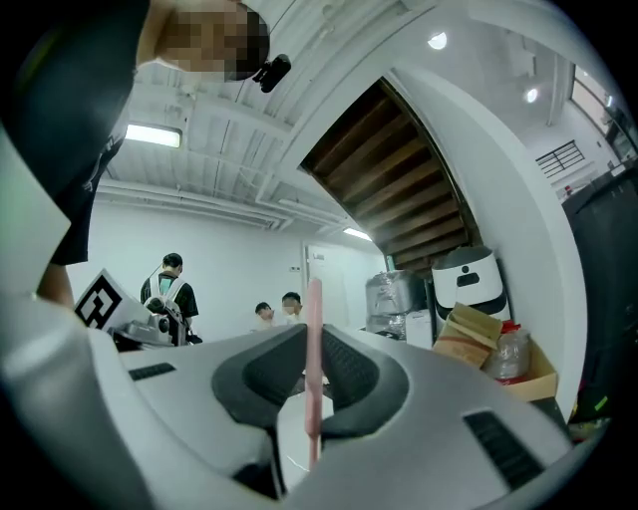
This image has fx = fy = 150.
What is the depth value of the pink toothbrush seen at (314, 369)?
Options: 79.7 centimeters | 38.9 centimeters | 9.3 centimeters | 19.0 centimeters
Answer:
9.3 centimeters
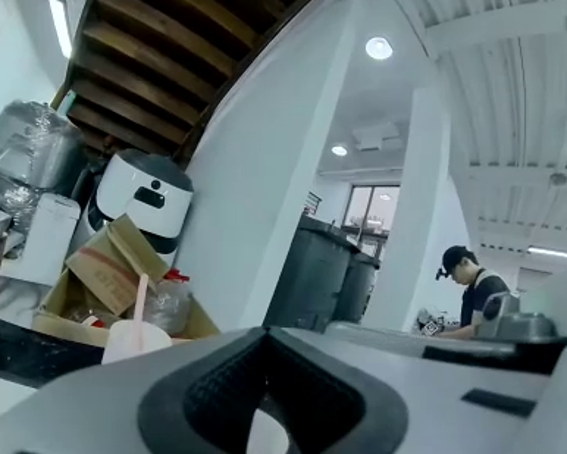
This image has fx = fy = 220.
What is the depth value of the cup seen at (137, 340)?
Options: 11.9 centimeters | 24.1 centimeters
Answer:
24.1 centimeters
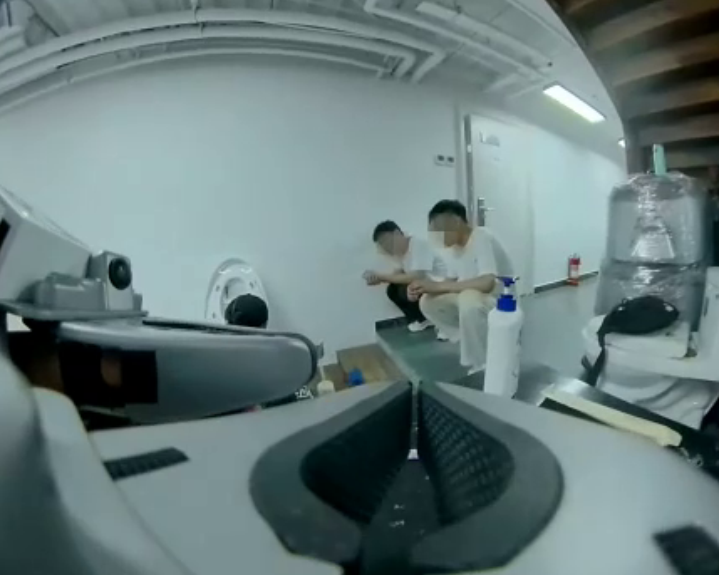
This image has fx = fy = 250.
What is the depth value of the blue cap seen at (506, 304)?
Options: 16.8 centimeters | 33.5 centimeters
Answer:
33.5 centimeters
